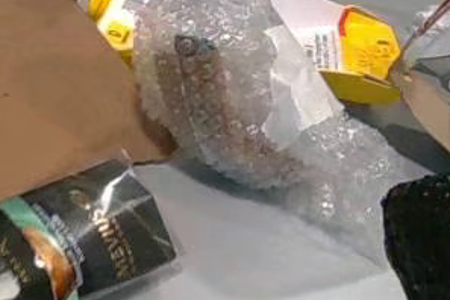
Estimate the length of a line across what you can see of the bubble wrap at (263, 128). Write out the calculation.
True size ~ 5.6 cm
Endpoints: (215, 170), (322, 78)
Apparent size = sqrt((322 - 215)**2 + (170 - 78)**2) = 141 px
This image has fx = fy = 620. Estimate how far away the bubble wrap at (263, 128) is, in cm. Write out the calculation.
Depth = focal length * true size / apparent size = 620 * 5.6 / 141 = 24.6 cm
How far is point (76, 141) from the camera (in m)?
0.273
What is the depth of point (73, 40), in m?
0.302
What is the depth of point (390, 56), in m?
0.346
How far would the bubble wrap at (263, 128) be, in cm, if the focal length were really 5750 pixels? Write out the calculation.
Depth = focal length * true size / apparent size = 5750 * 5.6 / 141 = 228.4 cm
